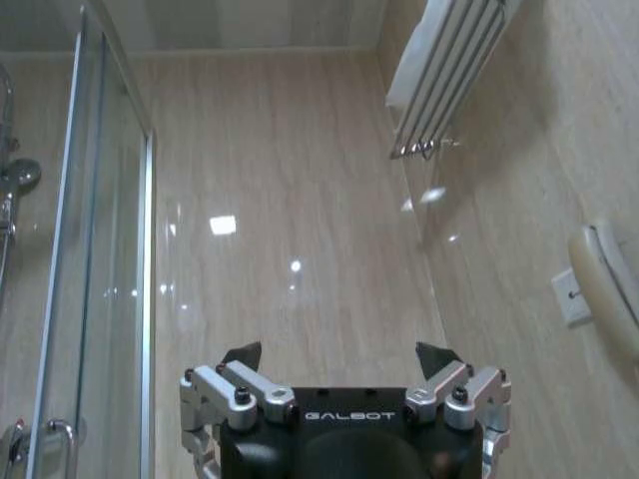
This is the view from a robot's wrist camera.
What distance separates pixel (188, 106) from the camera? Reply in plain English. The depth is 1.46 m.
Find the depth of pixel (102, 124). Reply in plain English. 0.97 m from the camera.
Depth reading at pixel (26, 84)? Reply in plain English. The depth is 1.37 m.
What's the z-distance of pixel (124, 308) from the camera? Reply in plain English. Roughly 0.97 m from the viewpoint.
